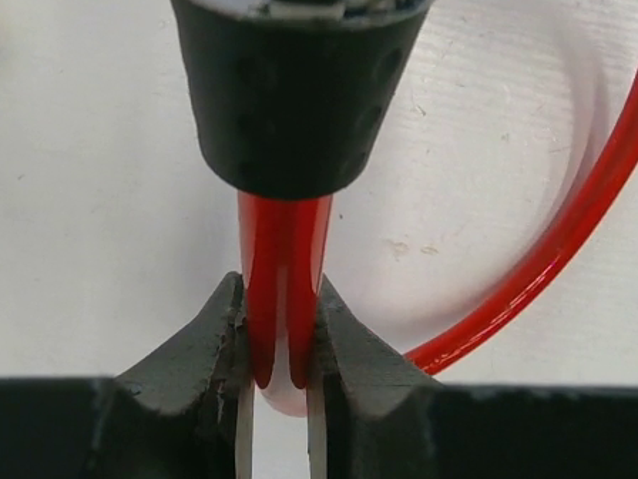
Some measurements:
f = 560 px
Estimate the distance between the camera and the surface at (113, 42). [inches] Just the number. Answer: 8.5
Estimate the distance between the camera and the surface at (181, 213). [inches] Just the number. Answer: 9.4
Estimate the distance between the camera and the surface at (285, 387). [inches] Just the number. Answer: 4.8
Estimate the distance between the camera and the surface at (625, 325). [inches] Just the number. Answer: 9.8
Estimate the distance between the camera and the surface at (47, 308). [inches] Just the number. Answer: 10.2
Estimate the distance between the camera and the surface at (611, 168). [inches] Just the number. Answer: 8.5
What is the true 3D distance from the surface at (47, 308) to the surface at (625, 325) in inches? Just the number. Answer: 10.3
